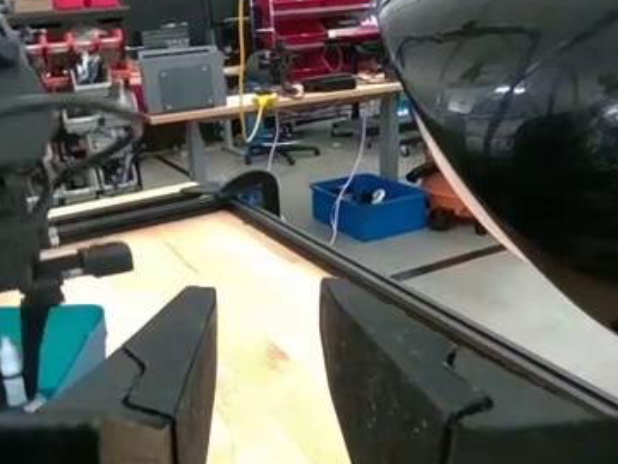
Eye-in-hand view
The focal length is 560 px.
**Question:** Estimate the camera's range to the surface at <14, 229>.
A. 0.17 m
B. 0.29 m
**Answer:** B. 0.29 m

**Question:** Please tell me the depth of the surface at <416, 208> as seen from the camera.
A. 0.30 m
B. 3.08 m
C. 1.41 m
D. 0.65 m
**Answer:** B. 3.08 m

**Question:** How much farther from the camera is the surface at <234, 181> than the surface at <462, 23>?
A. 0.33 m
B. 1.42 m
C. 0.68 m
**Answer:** C. 0.68 m

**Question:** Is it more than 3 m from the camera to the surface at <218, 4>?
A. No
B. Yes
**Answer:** B. Yes

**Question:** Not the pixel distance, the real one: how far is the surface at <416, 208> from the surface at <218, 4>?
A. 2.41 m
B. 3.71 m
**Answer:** A. 2.41 m

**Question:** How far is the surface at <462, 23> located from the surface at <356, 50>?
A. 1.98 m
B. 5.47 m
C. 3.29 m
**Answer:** C. 3.29 m

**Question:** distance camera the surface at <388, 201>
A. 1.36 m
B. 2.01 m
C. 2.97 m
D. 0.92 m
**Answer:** C. 2.97 m

